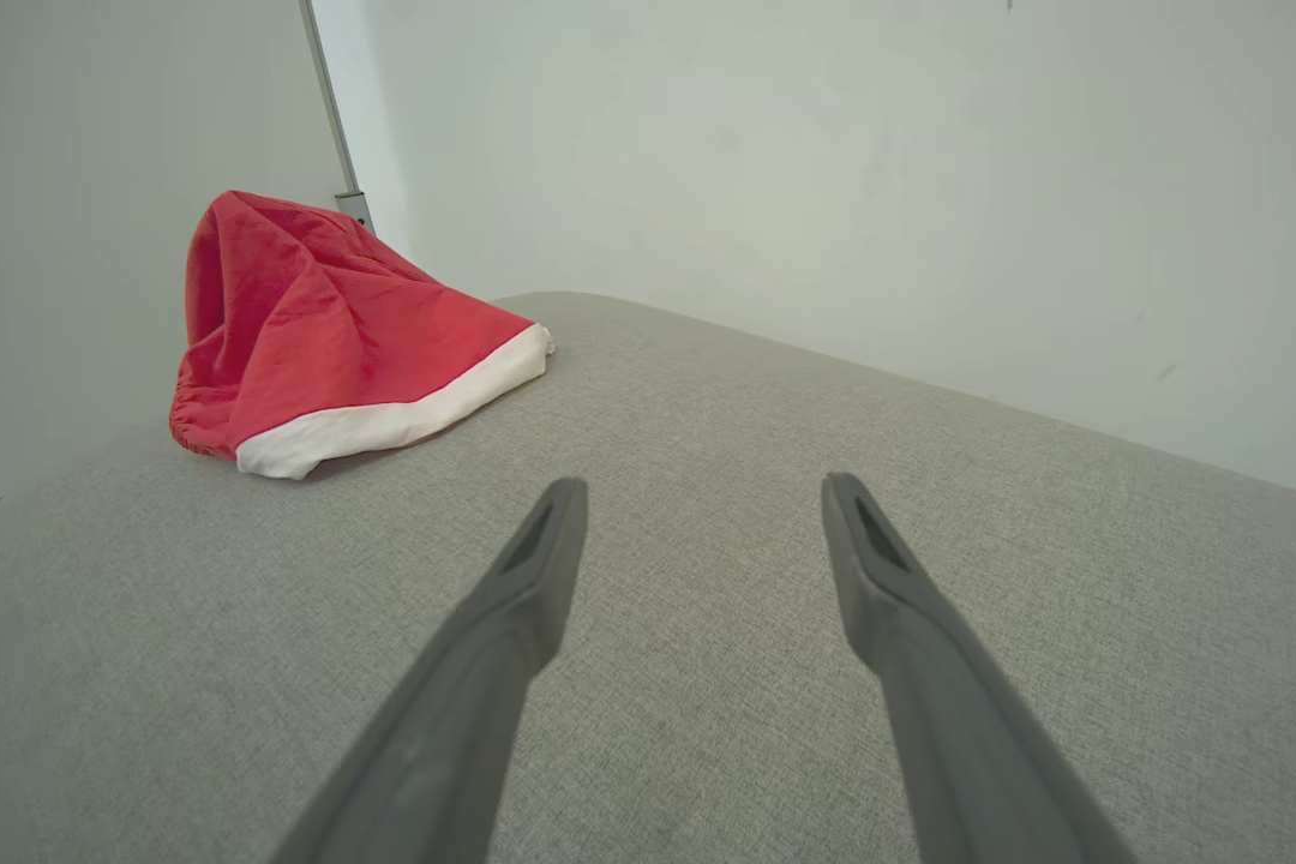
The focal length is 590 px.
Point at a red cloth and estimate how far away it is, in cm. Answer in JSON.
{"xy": [327, 328], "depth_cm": 33.4}
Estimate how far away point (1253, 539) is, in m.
0.257
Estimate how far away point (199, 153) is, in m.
0.794
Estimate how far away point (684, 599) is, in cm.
22.9
